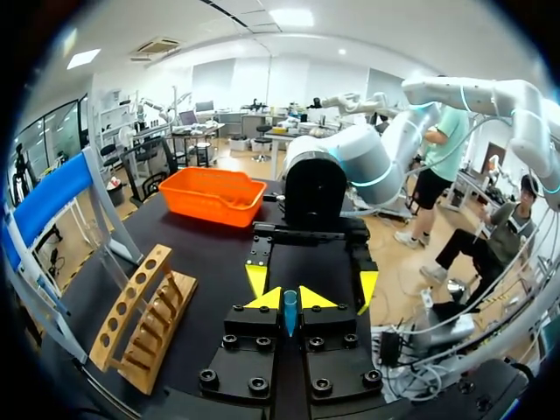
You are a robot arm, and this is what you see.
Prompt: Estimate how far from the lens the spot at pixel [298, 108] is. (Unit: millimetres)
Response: 3298

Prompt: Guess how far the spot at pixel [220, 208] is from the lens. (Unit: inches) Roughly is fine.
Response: 17

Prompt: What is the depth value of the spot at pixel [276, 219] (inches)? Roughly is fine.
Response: 20

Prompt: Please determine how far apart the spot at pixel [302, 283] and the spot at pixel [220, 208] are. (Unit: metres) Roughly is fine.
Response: 0.25

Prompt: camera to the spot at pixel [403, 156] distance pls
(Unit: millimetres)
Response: 330

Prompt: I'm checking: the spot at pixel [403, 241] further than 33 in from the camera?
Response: Yes.

